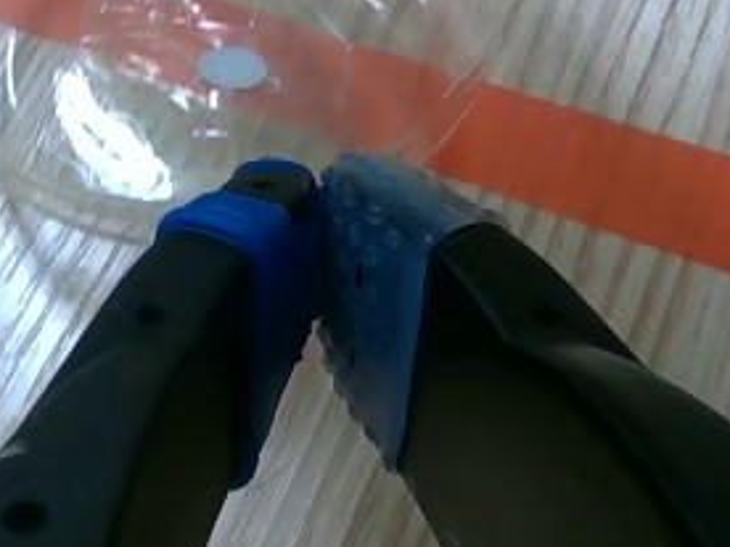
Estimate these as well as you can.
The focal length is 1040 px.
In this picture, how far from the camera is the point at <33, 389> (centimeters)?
The point at <33, 389> lies at roughly 15.1 centimeters from the camera.

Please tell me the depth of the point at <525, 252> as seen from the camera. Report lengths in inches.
The estimated depth of the point at <525, 252> from the camera is 4.0 inches.

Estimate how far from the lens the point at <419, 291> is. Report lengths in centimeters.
The range from the camera to the point at <419, 291> is 10.3 centimeters.

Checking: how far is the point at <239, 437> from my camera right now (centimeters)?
The distance between the lens and the point at <239, 437> is 11.1 centimeters.

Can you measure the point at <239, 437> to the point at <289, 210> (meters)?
Measured in 3D, the distance from the point at <239, 437> to the point at <289, 210> is 0.025 meters.

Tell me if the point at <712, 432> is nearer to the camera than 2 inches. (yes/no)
no

